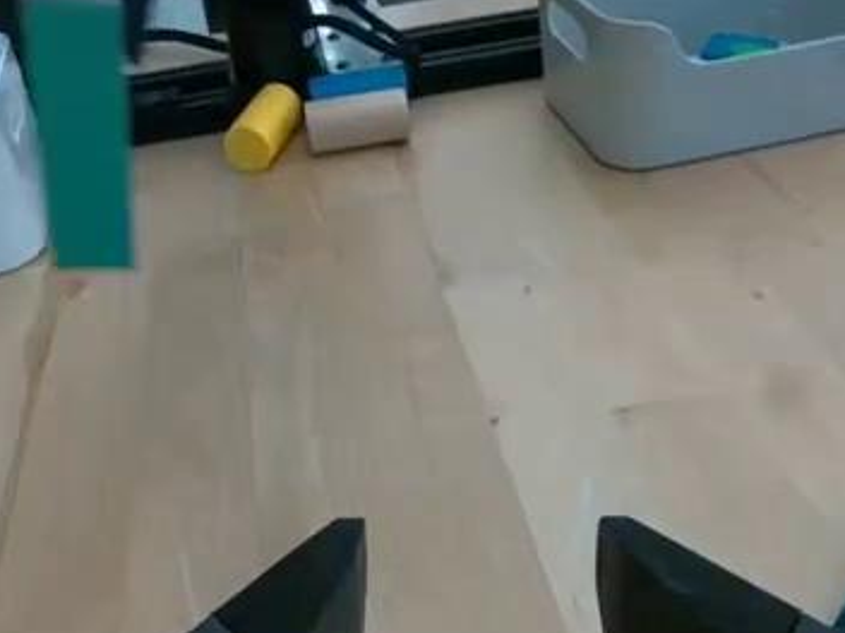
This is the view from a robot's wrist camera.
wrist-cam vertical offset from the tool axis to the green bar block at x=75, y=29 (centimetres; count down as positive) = -8
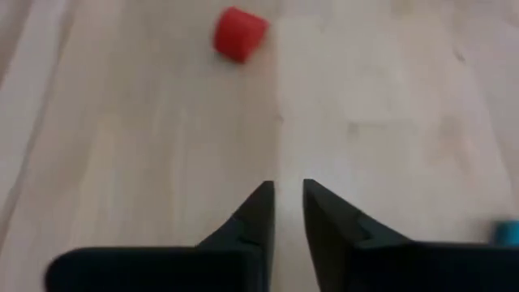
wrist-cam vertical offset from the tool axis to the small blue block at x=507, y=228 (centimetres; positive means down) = 4
